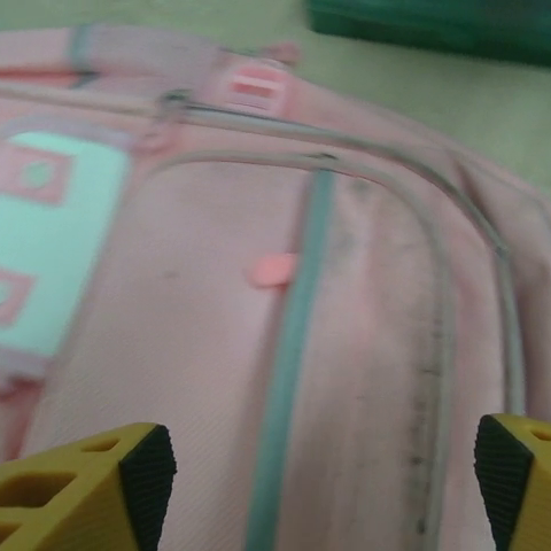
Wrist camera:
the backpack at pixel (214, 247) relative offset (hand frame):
4.2 centimetres to the left, 0.2 centimetres up, 9.7 centimetres forward
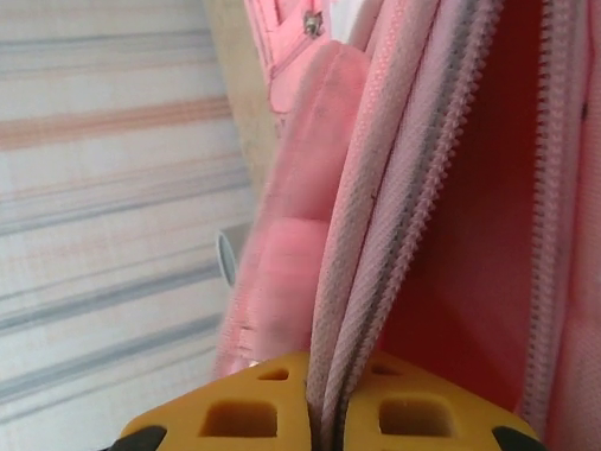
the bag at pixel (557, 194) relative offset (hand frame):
3.8 centimetres to the right, 3.9 centimetres up, 0.2 centimetres forward
